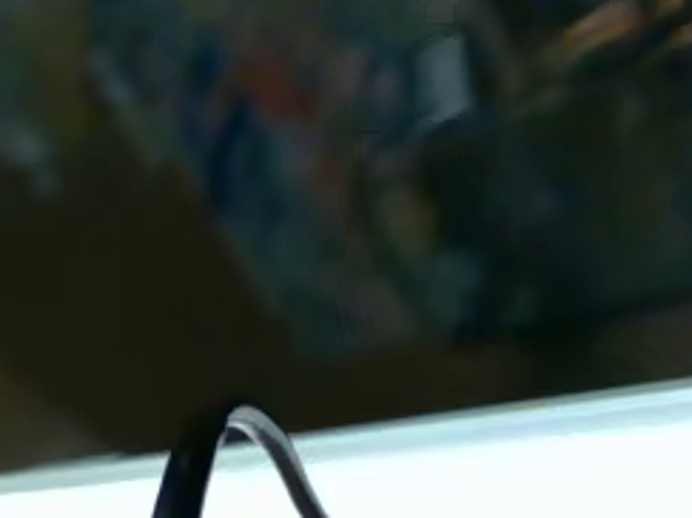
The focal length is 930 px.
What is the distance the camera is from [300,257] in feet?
4.48

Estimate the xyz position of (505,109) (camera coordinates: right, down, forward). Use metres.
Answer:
(0.179, -0.175, 1.168)

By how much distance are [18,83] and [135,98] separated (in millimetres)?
210

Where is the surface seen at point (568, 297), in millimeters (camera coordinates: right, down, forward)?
(267, 50, 1239)

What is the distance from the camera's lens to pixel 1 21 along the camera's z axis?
4.487ft

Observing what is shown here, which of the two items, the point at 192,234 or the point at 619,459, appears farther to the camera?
the point at 192,234

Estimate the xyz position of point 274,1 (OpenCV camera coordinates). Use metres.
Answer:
(-0.097, -0.333, 1.222)

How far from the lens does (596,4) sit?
108.0 centimetres

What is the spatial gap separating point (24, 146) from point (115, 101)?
0.649 ft

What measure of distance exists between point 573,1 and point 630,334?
41.1 centimetres

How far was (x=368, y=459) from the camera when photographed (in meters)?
0.59

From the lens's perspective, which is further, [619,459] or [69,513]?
[69,513]

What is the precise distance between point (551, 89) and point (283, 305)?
0.49 metres

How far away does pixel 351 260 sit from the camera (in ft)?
4.38

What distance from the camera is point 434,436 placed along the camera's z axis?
1.906ft

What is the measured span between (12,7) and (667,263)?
96.9 cm

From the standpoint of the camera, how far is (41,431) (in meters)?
1.68

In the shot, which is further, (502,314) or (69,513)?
(502,314)

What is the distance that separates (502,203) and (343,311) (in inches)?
11.36

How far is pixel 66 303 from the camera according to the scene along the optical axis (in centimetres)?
154.4

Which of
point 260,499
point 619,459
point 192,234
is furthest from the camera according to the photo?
point 192,234

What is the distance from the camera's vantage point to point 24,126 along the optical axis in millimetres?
1428

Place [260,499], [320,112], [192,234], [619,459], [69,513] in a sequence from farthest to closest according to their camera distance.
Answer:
[192,234] > [320,112] > [69,513] > [260,499] > [619,459]
